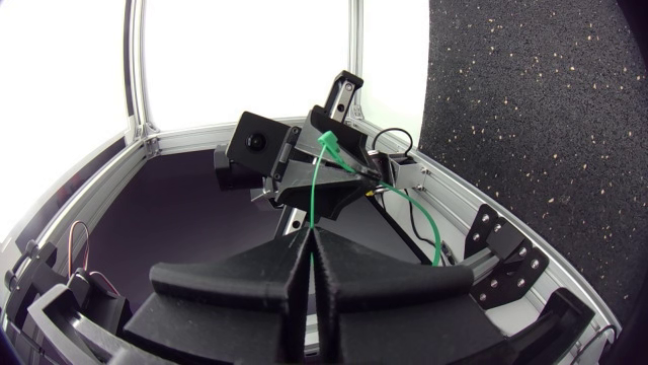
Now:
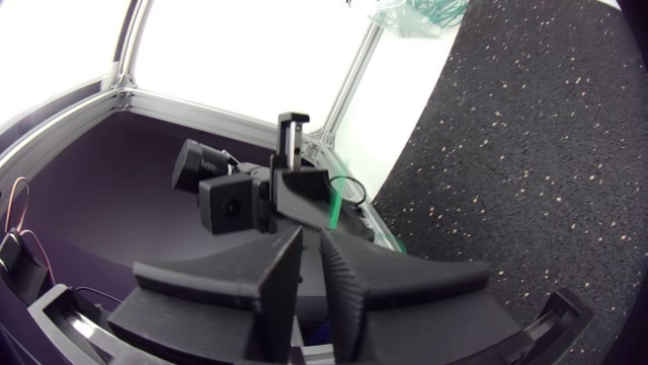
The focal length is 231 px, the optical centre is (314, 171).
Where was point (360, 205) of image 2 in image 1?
[409, 153]
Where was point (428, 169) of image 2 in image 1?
[455, 94]
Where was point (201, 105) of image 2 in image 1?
[227, 124]
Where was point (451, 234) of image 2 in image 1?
[499, 142]
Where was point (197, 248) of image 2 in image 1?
hidden
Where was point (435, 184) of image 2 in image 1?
[467, 104]
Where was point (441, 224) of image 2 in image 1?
[487, 136]
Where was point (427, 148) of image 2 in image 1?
[447, 77]
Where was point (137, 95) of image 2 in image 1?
[162, 138]
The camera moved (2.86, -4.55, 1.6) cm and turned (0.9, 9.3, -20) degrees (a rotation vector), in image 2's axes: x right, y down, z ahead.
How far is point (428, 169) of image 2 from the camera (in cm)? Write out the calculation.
Match in image 1: (455, 94)
Lens distortion: too large to triangulate
Depth ≈ 37.9 cm
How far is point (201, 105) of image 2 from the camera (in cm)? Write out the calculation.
Match in image 1: (227, 124)
Lens distortion: too large to triangulate
Depth ≈ 64.0 cm
